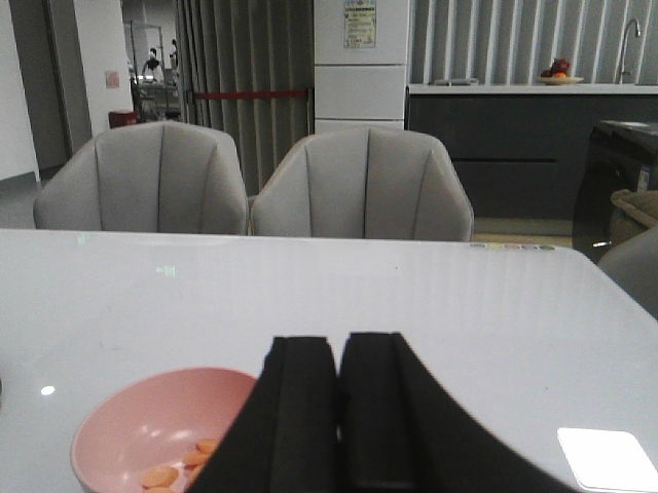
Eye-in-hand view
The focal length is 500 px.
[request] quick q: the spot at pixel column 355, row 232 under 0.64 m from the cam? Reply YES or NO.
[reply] NO
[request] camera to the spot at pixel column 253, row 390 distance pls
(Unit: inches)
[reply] Estimated at 4 in.
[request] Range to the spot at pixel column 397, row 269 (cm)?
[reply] The camera is 76 cm from the spot at pixel column 397, row 269.
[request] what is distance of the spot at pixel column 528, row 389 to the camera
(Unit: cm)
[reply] That's 47 cm.
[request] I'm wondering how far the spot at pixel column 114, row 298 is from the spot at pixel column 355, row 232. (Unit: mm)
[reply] About 635 mm, straight-line.
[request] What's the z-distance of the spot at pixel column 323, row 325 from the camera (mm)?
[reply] Looks like 596 mm.
